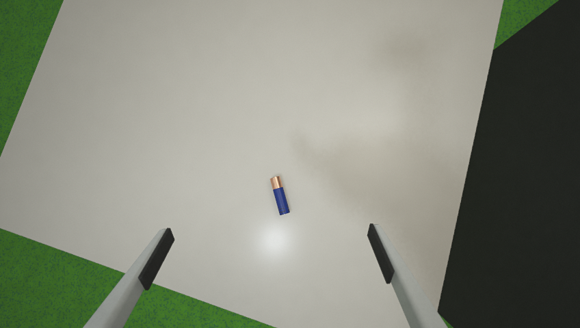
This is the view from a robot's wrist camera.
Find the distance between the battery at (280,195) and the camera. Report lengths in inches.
Around 15.1 in
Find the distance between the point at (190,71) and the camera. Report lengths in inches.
Around 17.4 in
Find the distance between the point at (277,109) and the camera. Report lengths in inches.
Around 16.5 in
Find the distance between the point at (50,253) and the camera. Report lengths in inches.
Around 53.7 in
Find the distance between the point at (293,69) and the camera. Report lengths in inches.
Around 16.8 in
